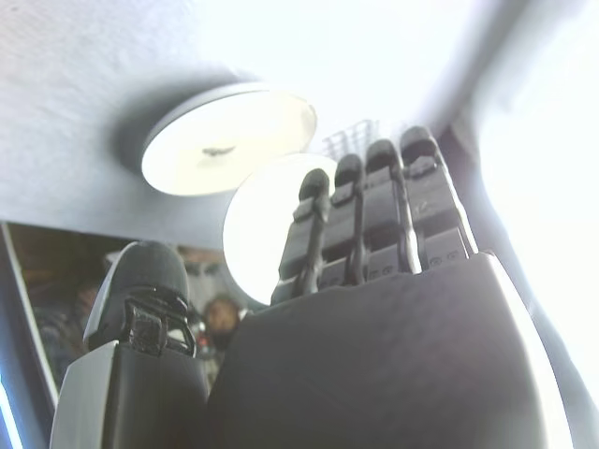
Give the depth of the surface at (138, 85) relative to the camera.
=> Seen from the camera, the surface at (138, 85) lies at a depth of 23.5 cm.
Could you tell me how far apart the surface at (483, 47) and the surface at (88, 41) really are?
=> From the surface at (483, 47) to the surface at (88, 41) it is 43.0 cm.
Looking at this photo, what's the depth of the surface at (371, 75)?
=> The distance from the camera to the surface at (371, 75) is 35.0 cm.
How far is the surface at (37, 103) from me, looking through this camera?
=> The camera sees the surface at (37, 103) at a depth of 21.1 cm.
